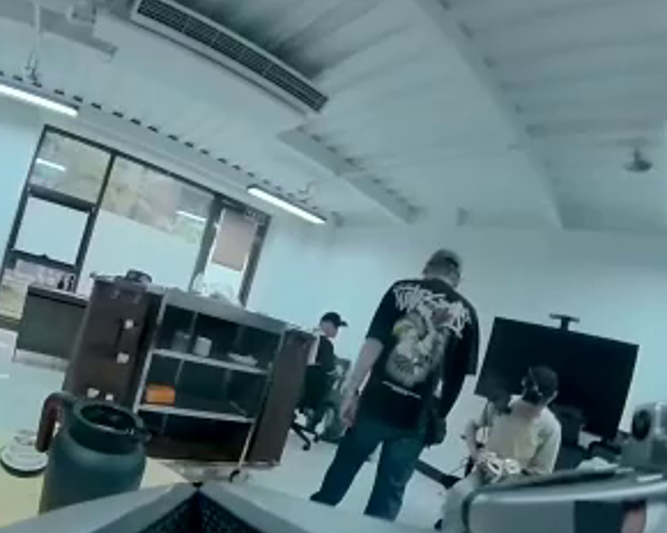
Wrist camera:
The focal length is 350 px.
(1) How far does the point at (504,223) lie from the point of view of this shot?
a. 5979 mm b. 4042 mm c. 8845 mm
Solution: b
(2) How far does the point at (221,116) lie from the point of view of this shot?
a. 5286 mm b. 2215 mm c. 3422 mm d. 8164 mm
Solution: c
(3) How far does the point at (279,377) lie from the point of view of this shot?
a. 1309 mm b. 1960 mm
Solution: b
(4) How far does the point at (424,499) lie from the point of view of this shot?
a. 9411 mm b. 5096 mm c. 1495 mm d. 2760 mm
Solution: d
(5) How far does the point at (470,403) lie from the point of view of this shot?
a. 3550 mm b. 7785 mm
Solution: a
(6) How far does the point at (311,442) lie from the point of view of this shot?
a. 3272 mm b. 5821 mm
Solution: a
